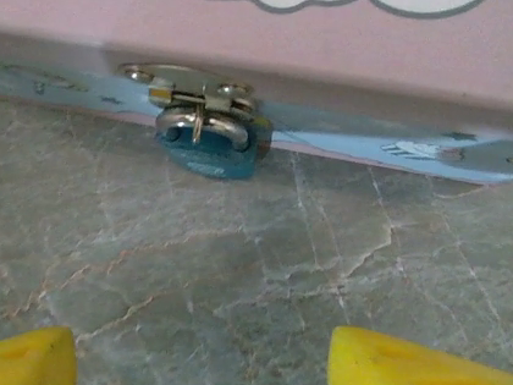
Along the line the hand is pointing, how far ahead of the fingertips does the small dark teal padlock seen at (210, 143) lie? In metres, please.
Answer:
~0.033 metres.
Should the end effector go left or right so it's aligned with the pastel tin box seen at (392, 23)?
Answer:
Right.
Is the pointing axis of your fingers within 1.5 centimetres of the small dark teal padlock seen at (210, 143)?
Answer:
No.
